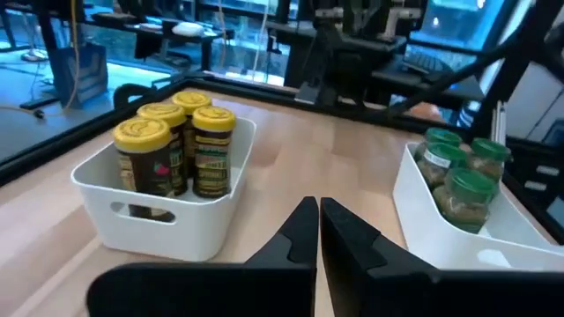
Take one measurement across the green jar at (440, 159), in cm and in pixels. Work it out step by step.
Actual size ≈ 5.2 cm
Edges: (422, 175), (456, 147)
Size in pixels = √((456 - 422)² + (175 - 147)²) = 44 px
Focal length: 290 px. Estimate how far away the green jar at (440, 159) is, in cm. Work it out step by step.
Depth = focal length · actual size / size in pixels = 290 · 5.2 / 44 = 34.3 cm
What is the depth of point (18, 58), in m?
3.271
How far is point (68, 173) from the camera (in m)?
0.369
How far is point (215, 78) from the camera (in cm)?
77.8
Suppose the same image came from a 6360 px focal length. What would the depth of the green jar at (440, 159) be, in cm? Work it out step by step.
Depth = focal length · actual size / size in pixels = 6360 · 5.2 / 44 = 751.6 cm
